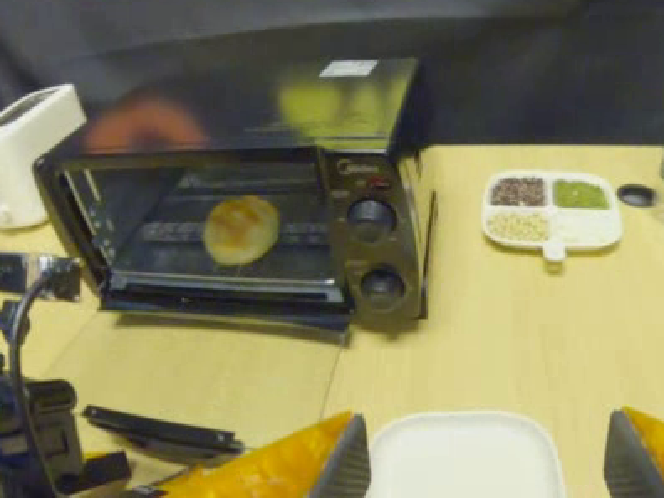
Of point (445, 66) and point (539, 186), the more remote from the camera is point (445, 66).
Of the empty white plate at (470, 488) and point (518, 46), nearest the camera position is the empty white plate at (470, 488).
From the camera's viewpoint, the closer of point (562, 460) and point (574, 379) is point (562, 460).
The estimated depth of point (51, 106) from the camera is 70.9 cm.
The depth of point (94, 363) is 50.0 cm.
